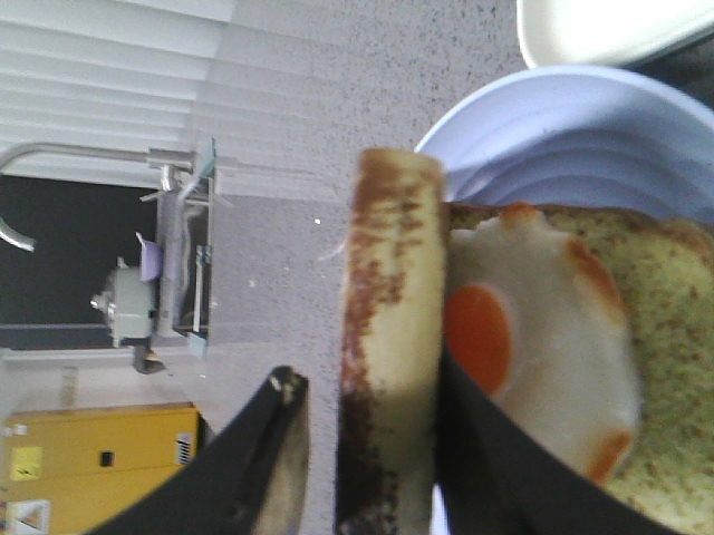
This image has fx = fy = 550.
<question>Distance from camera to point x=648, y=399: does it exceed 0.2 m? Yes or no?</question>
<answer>No.</answer>
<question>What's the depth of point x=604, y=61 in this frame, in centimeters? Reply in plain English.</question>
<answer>Point x=604, y=61 appears at a camera distance of 17.9 cm.</answer>
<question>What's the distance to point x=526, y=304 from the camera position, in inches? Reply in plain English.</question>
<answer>The z-distance from the camera to point x=526, y=304 is 6.6 in.</answer>
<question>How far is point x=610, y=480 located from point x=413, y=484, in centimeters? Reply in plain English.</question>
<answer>In the real scene, point x=610, y=480 and point x=413, y=484 are separated by 7.2 cm, point to point.</answer>
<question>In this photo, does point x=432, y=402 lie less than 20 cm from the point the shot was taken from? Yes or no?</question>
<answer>Yes.</answer>
